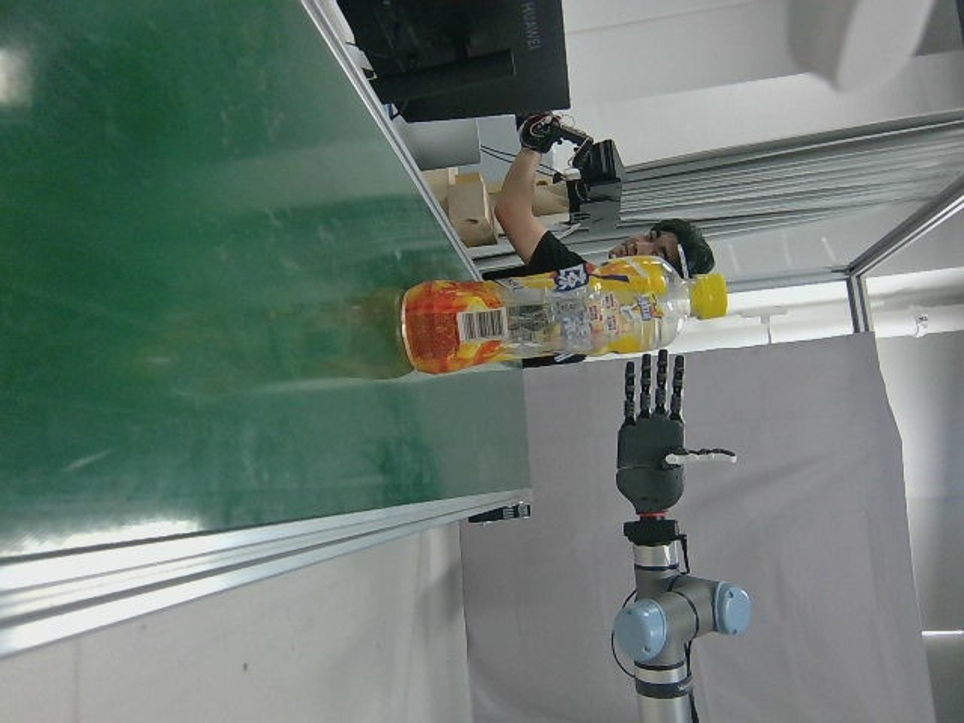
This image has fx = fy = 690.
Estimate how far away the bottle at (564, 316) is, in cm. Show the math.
Physical size ~ 6.0 cm
Opposite edges: (559, 271), (569, 353)
Apparent size = sqrt((569 - 559)**2 + (353 - 271)**2) = 83 px
Depth = focal length * physical size / apparent size = 690 * 6.0 / 83 = 49.9 cm
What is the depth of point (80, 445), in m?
0.17
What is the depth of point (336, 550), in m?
0.33
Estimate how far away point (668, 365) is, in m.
1.18
